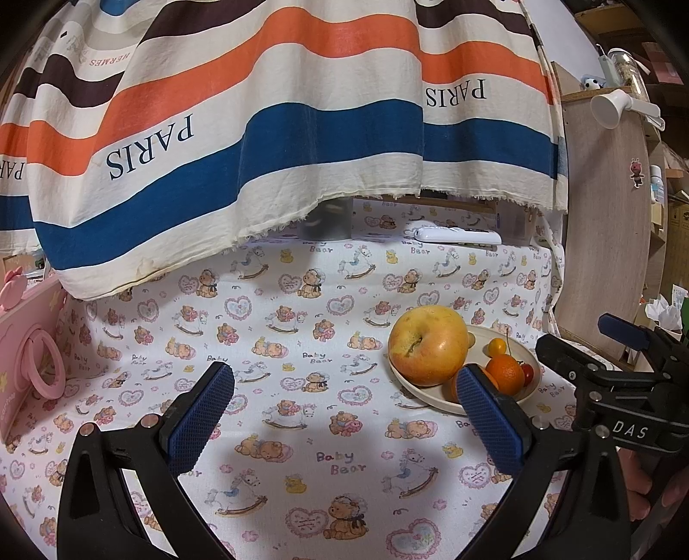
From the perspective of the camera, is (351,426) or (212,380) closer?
(212,380)

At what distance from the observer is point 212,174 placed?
0.233 meters

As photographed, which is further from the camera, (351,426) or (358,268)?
(358,268)

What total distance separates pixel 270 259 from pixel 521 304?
434mm

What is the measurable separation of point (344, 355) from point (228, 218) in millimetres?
223

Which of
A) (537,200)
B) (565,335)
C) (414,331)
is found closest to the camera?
(414,331)

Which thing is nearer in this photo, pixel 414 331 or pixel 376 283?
pixel 414 331

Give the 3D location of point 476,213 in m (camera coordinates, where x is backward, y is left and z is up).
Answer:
(-0.488, -0.281, 0.155)

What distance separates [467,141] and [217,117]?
32.9 centimetres

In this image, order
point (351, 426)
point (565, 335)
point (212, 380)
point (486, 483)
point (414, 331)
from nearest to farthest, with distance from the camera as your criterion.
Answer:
1. point (212, 380)
2. point (486, 483)
3. point (351, 426)
4. point (414, 331)
5. point (565, 335)

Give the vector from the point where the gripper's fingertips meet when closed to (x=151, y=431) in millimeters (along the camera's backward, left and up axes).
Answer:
(77, 56, -7)

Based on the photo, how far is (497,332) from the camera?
0.337 m

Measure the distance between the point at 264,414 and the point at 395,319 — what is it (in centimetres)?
22.8

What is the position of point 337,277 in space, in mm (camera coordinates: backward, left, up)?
(-327, 6, 12)

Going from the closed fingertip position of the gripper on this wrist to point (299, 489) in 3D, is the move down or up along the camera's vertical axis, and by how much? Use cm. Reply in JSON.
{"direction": "down", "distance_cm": 11.3}

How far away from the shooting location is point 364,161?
26.6 cm

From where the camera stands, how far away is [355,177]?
278 mm

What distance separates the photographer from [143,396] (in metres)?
0.220

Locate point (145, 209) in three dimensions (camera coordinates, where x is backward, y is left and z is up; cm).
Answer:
(-22.4, 21.9, 8.7)

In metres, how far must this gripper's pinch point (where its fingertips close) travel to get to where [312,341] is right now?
0.232

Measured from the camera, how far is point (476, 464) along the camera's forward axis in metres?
0.161

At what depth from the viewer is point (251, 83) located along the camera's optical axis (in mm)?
197

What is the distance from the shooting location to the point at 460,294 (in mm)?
383

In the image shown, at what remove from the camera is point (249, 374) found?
0.291 metres

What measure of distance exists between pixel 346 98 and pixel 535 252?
16.29 inches

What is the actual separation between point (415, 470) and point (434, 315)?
0.148 metres

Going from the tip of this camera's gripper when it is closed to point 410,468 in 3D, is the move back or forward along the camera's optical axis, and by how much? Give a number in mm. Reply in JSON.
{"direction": "forward", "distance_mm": 39}
